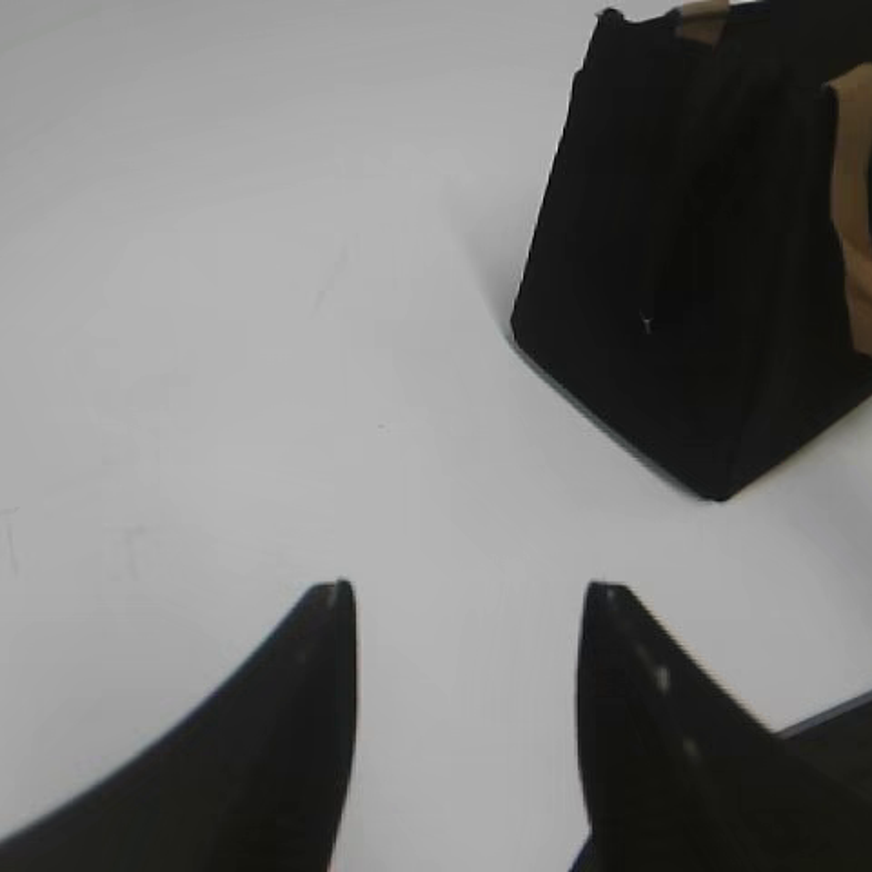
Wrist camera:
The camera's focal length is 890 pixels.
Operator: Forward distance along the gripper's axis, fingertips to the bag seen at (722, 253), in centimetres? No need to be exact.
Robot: 26
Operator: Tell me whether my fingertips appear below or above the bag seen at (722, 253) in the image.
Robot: below
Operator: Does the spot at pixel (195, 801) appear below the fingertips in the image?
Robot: yes
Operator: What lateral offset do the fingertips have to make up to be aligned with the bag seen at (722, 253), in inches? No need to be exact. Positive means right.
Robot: +4
